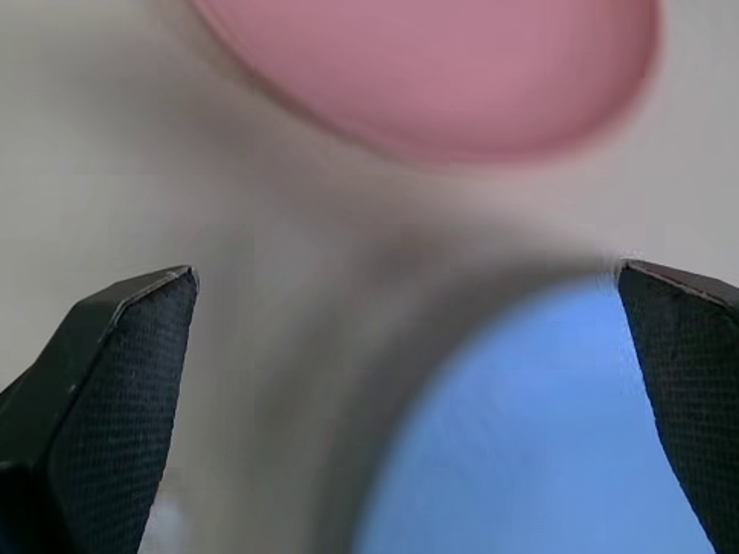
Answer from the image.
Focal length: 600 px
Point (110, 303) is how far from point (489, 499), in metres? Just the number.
0.122
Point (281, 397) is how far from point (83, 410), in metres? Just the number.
0.100
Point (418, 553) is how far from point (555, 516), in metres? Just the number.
0.040
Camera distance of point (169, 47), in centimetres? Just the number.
18.0
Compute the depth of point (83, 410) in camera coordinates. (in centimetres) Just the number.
6.2
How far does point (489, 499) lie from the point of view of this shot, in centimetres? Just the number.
16.2
